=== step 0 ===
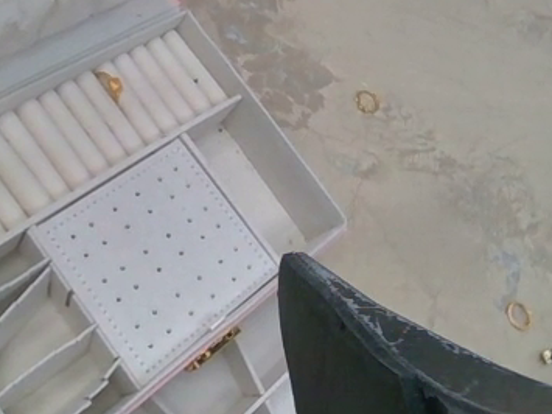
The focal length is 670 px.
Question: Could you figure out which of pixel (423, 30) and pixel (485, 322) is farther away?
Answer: pixel (423, 30)

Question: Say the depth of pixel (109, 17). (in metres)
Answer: 0.380

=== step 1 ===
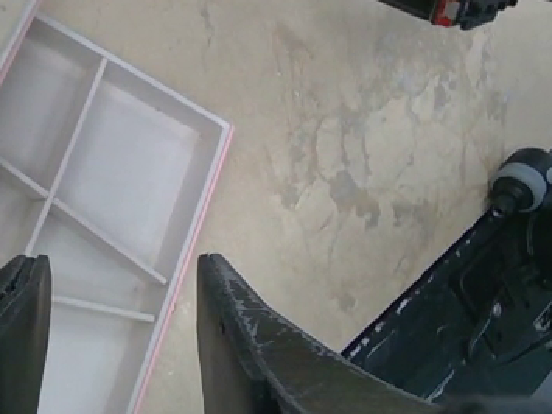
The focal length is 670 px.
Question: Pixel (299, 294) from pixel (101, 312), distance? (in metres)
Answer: 0.138

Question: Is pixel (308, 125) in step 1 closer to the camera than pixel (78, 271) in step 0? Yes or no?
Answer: No

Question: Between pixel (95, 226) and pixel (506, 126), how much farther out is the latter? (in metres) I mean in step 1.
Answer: 0.224

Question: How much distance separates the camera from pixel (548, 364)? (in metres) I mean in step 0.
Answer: 0.566

